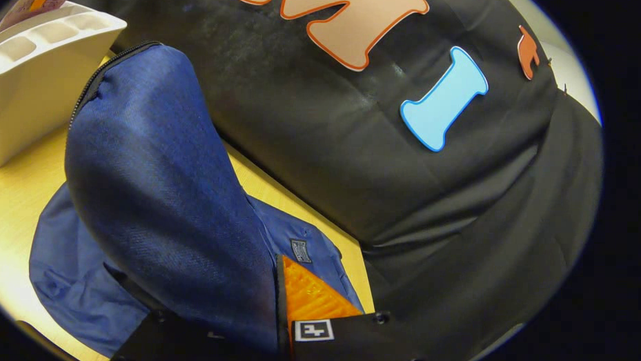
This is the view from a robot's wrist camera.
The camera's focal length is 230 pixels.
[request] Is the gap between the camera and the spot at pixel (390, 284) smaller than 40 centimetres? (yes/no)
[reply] no
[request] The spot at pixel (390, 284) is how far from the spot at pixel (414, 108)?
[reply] roughly 69.1 centimetres
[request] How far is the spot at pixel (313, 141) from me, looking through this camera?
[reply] roughly 48.5 centimetres
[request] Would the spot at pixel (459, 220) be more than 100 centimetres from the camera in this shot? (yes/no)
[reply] no
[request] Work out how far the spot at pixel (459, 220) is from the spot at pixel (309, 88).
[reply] roughly 66.3 centimetres
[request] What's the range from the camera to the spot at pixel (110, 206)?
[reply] roughly 4.9 centimetres
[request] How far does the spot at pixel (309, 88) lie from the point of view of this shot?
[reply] roughly 41.5 centimetres
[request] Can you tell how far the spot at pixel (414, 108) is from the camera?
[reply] roughly 45.4 centimetres
